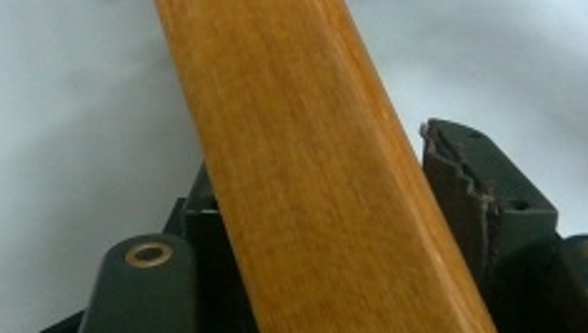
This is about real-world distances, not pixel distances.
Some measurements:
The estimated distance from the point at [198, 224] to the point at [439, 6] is 22 centimeters.
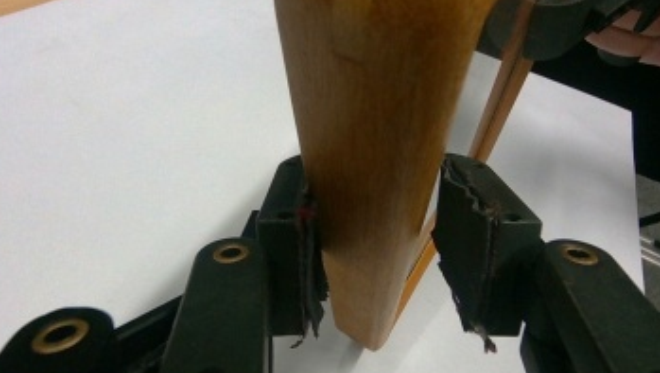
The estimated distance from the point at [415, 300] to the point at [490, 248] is 15 centimeters.
